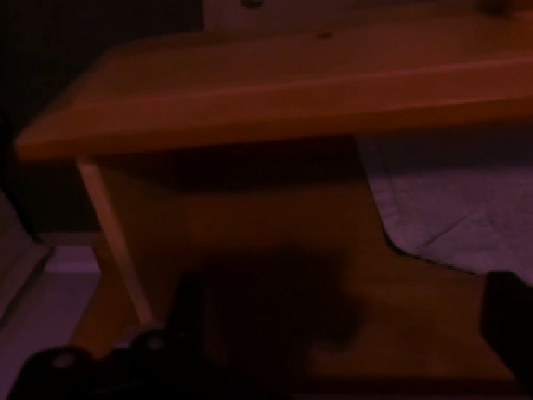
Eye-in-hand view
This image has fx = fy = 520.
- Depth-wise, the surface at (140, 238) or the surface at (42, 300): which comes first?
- the surface at (140, 238)
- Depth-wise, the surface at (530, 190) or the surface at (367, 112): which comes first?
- the surface at (367, 112)
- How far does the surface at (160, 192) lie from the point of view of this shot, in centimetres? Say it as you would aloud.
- thirty-eight centimetres
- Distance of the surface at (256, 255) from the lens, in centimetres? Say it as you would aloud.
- forty-six centimetres
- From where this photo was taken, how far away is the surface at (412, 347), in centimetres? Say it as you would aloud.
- forty-nine centimetres
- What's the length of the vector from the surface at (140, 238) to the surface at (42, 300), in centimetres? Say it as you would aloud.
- ninety-three centimetres
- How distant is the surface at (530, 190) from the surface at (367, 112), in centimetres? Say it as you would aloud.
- twenty-two centimetres
